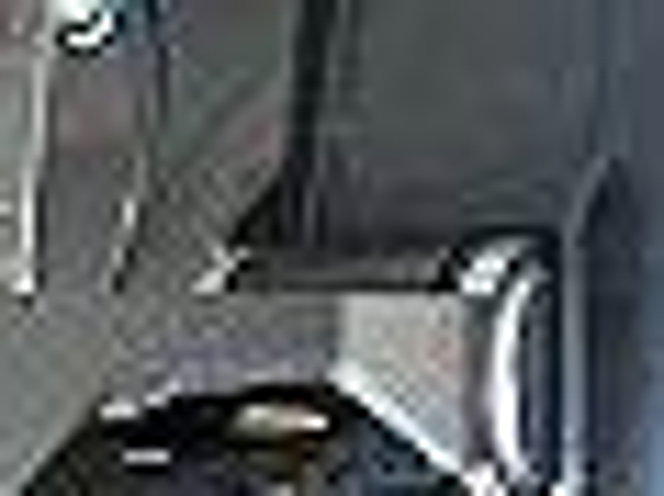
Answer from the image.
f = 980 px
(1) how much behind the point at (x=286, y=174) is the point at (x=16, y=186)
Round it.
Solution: That's about 0.54m.
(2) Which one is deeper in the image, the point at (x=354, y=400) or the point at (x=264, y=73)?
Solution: The point at (x=264, y=73) lies farther out.
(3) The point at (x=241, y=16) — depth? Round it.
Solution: Approximately 0.65m.
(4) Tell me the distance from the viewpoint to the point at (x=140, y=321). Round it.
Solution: That's 0.27m.
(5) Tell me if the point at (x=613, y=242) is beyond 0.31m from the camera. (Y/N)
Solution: Y
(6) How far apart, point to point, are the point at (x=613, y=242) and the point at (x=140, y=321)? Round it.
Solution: Roughly 0.29m in a straight line.
